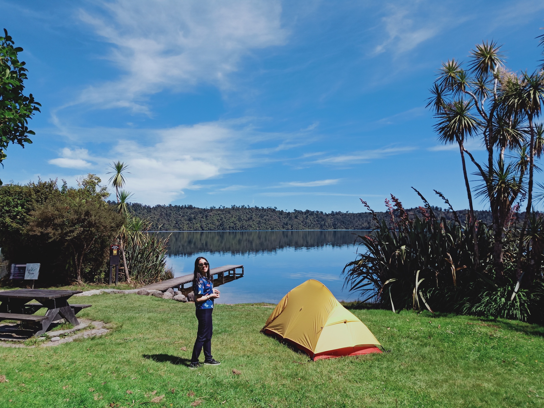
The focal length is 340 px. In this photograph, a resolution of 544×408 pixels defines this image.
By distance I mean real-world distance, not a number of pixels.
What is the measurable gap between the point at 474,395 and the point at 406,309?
21.1 ft

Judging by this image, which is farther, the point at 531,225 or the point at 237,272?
the point at 237,272

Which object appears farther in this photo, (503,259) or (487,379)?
(503,259)

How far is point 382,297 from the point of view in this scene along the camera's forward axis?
13.2 metres

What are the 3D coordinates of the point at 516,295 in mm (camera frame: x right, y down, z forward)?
(7465, 2797, 10508)

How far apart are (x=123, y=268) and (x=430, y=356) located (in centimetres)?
1714

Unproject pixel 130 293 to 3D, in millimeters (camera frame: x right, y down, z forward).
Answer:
(-6428, 4050, 15625)

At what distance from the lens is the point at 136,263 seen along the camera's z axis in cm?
2059

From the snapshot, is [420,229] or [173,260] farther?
[173,260]

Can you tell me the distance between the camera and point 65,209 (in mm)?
16062

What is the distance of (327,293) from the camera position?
8312 millimetres

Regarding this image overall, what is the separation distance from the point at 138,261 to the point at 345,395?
58.2 feet

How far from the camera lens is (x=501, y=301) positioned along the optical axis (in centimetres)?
1052

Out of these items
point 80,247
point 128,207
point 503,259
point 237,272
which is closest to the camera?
point 503,259

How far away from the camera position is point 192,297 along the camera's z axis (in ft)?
52.1

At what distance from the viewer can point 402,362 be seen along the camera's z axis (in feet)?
23.3

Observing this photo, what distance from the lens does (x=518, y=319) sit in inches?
401

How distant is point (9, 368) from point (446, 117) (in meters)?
14.2

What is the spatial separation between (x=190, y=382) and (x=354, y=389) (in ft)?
8.94

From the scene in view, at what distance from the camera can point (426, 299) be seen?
12.2 m

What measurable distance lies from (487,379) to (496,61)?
1099 centimetres

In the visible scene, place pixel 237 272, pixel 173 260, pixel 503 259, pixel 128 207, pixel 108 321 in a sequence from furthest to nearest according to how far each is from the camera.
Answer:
pixel 173 260
pixel 237 272
pixel 128 207
pixel 503 259
pixel 108 321

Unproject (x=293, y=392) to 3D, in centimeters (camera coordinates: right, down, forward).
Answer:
(36, 306, 560)
